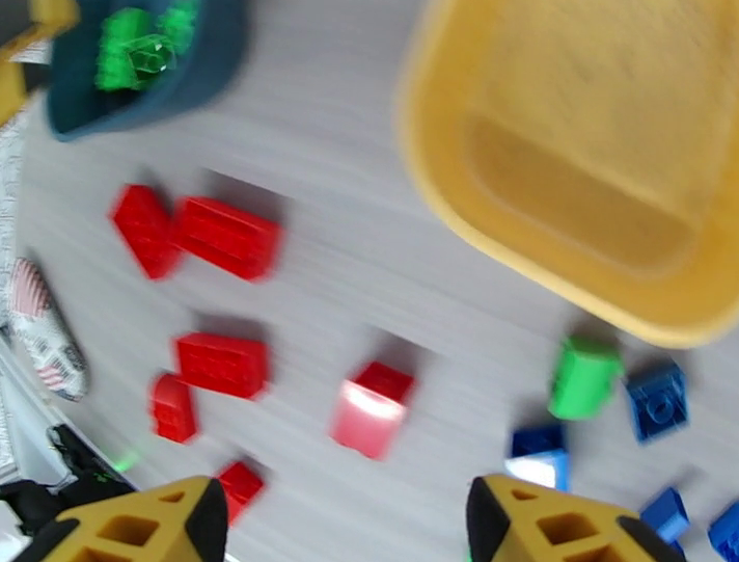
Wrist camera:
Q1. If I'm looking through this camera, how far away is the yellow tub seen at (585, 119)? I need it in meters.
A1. 0.179

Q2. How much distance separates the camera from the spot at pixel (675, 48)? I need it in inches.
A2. 5.9

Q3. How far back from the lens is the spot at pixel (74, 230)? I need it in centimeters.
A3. 32.2

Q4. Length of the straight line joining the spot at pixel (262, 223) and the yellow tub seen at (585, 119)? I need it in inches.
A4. 7.0

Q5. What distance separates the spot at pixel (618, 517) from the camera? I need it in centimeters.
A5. 6.2

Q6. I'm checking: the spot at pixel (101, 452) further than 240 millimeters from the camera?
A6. yes

